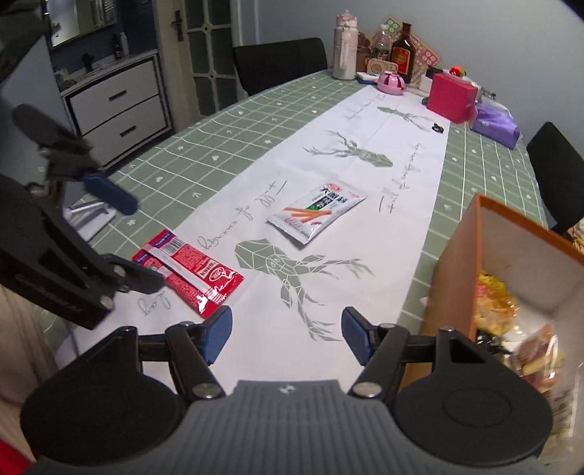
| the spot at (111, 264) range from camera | 124 mm. |
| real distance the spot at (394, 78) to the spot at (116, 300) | 890 mm. |
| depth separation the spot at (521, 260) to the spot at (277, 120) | 327 mm. |
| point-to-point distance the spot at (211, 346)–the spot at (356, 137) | 511 mm. |
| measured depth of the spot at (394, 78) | 684 mm. |
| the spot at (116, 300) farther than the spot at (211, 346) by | 176 mm. |
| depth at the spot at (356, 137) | 507 mm. |
